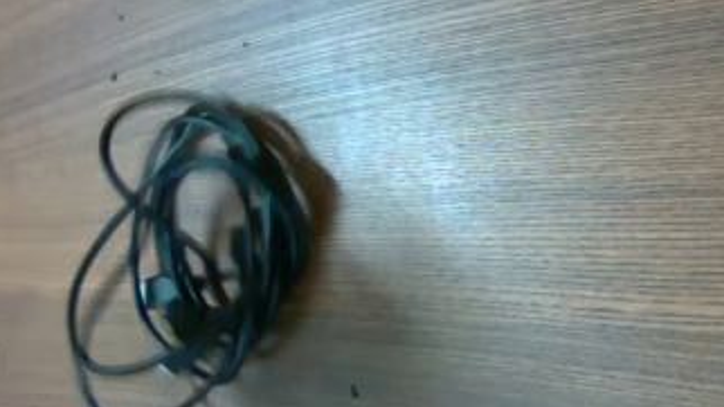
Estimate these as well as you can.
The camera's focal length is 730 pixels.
- spatial distance the spot at pixel (x=695, y=293) to the spot at pixel (x=534, y=73) (cm): 11.2
- Euclidean distance the spot at pixel (x=473, y=277) to the spot at pixel (x=136, y=28) (cm): 28.1
- depth at the spot at pixel (x=534, y=73) (cm): 30.7
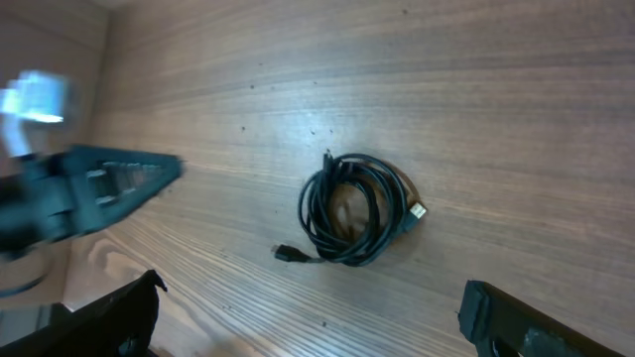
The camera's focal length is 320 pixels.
- spatial distance the spot at pixel (x=74, y=39) to the spot at pixel (x=37, y=263) (cm): 57.1
- Euclidean distance the spot at pixel (x=123, y=176) to the spot at pixel (x=88, y=40) (cm): 80.5
- depth at the spot at pixel (x=593, y=123) (cm): 27.3
